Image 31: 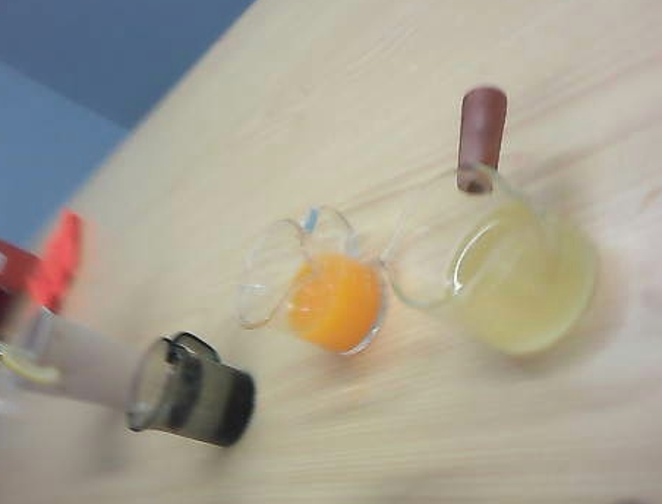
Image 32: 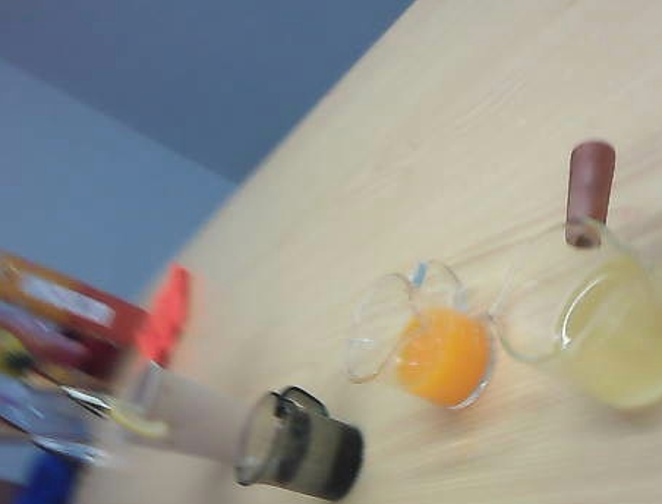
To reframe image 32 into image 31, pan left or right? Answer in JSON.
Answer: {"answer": "right"}
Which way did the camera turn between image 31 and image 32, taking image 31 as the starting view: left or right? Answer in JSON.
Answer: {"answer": "left"}
